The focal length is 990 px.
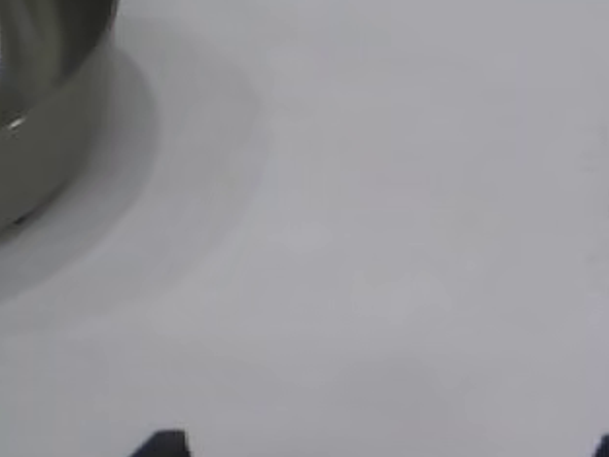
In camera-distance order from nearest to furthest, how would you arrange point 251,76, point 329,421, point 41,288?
point 329,421
point 41,288
point 251,76

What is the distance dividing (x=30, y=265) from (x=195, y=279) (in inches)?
2.97

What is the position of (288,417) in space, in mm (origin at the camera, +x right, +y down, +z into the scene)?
(-6, 74, 393)

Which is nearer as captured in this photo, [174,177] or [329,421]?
[329,421]

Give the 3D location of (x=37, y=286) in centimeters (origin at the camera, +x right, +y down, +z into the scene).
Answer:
(-11.6, 2.6, 45.1)

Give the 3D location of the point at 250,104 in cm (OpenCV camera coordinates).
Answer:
(-2.8, -6.5, 52.4)

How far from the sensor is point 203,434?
1.286 feet

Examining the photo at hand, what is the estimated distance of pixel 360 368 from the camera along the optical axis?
40.6cm

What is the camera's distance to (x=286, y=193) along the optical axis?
47.7cm

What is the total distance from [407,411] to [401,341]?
0.111 ft

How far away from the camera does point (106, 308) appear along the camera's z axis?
1.441ft

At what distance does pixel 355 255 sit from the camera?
1.467 ft

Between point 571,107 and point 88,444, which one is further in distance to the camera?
point 571,107

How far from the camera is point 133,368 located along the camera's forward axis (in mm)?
416

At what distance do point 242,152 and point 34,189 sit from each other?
0.103 metres

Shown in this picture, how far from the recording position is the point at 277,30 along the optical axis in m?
0.567

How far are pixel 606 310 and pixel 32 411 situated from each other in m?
0.238

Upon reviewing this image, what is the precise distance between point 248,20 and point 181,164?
0.120 m

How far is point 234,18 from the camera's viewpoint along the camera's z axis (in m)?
0.577

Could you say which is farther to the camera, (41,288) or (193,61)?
(193,61)

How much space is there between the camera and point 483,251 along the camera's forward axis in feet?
1.451

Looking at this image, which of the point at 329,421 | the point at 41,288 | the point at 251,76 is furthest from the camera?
the point at 251,76

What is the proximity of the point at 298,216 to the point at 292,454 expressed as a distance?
124 mm
